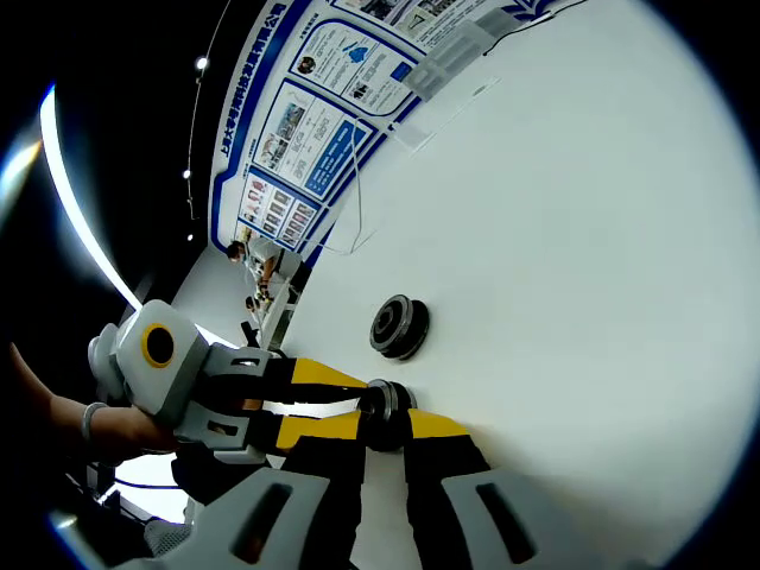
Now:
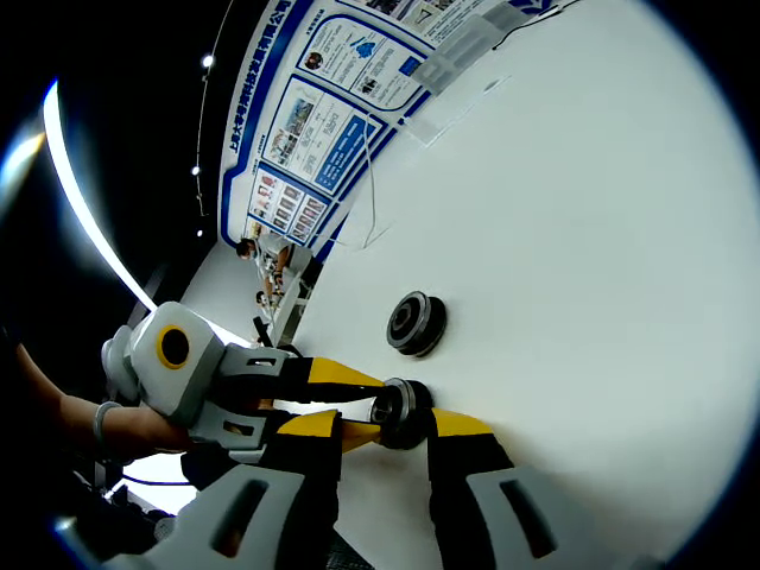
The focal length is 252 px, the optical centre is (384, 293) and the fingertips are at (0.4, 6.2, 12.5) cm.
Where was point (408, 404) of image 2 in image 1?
[391, 405]
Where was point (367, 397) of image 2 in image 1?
[350, 398]
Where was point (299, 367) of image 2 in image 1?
[283, 368]
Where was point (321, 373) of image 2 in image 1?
[304, 374]
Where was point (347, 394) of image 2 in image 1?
[330, 395]
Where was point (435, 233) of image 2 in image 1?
[419, 237]
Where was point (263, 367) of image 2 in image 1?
[246, 367]
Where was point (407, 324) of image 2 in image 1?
[390, 327]
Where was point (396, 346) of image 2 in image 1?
[378, 348]
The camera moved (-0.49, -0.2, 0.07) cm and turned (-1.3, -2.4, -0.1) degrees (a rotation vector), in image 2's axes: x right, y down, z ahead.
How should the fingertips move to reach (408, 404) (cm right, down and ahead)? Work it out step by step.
Same point in image 1: (391, 405)
Lens distortion: small
With the camera's turn undone = (391, 405) rotated by (1.3, 2.4, 0.1) degrees = (401, 398)
Disparity in x = 401 - 408 = -7 px, too small to triangulate
Depth by eye: about 12.1 cm
Right of the camera: about 1.3 cm
Down from the camera: about 5.7 cm
From the fingertips = (right, down, depth) - fingertips = (1.3, 5.7, 12.1) - (0.4, 6.2, 12.5) = (0.9, -0.5, -0.4) cm
Is that point where the fingertips would close? yes
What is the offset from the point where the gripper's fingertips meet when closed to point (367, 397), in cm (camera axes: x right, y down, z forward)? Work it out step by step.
Same point in image 1: (350, 398)
Lens distortion: small
With the camera's turn undone = (350, 398) rotated by (1.3, 2.4, 0.1) degrees = (361, 391)
Disparity in x = 361 - 367 = -6 px, too small to triangulate
Depth by eye: about 14.4 cm
Right of the camera: about -1.0 cm
Down from the camera: about 6.3 cm
From the fingertips = (right, down, depth) - fingertips = (-1.0, 6.3, 14.4) - (0.4, 6.2, 12.5) = (-1.4, 0.1, 1.9) cm
Is that point where the fingertips would close? no
